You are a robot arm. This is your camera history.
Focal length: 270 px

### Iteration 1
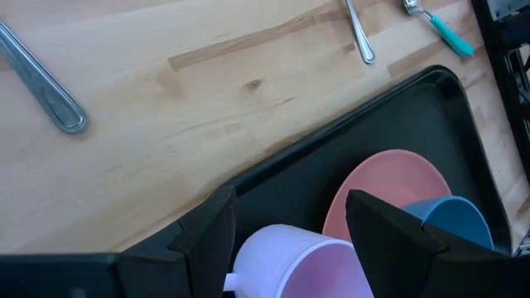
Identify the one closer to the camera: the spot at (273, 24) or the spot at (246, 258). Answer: That's the spot at (246, 258).
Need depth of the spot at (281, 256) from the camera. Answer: The depth is 17.3 centimeters.
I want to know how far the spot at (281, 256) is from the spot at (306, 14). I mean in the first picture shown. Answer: It's about 26.0 centimeters.

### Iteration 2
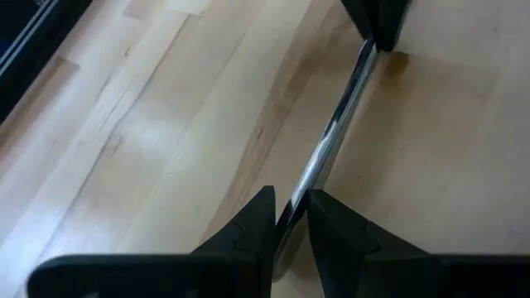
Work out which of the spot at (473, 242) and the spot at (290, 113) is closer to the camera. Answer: The spot at (473, 242) is closer to the camera.
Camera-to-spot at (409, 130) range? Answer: 11.2 centimeters or so.
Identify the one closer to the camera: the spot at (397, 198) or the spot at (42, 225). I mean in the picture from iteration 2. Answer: The spot at (397, 198) is nearer.
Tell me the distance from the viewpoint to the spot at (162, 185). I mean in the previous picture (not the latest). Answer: 22.2 centimeters from the camera.
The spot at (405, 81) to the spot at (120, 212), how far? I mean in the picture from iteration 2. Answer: Best guess: 16.2 centimeters.
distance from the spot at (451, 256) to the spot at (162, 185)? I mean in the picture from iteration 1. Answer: About 20.8 centimeters apart.
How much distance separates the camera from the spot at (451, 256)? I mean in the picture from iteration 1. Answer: The camera is 5.6 centimeters from the spot at (451, 256).
